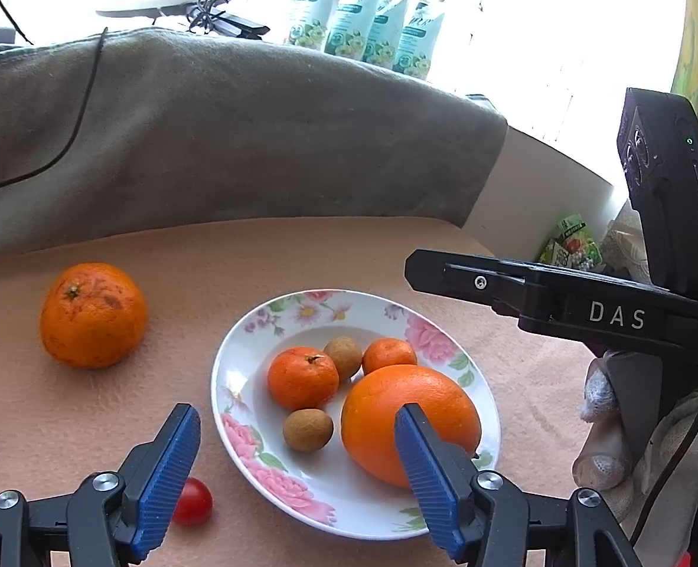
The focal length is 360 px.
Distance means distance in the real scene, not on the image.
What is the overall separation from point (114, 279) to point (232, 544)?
0.17 metres

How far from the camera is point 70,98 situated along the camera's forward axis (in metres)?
0.19

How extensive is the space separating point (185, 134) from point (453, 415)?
0.27 metres

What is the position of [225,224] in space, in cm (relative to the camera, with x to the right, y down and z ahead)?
(-11.9, -5.9, 33.7)

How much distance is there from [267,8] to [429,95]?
11.83 inches

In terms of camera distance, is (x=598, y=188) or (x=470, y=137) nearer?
(x=470, y=137)

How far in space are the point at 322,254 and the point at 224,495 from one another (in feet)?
0.80

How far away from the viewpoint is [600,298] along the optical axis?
95 mm

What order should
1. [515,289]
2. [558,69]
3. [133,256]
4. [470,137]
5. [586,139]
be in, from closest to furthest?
[515,289]
[133,256]
[470,137]
[558,69]
[586,139]

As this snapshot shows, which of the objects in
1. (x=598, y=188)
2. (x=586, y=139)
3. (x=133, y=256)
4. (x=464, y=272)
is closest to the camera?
(x=464, y=272)

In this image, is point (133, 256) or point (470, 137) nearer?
point (133, 256)

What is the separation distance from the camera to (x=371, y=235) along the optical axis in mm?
411

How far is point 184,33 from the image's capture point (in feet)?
0.74

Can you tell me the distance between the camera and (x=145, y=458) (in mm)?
75

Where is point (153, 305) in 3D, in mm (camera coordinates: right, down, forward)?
(-145, 14, 243)

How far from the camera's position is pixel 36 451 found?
5.04 inches

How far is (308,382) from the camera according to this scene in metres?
0.19

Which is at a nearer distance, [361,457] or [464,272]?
[464,272]

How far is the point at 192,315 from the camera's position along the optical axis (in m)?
0.25

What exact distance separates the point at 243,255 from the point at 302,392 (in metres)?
0.17

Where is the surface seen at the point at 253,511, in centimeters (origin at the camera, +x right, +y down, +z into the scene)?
(-4.5, 11.4, 15.1)

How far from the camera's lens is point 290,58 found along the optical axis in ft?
0.89

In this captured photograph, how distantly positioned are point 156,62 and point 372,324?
0.26 metres
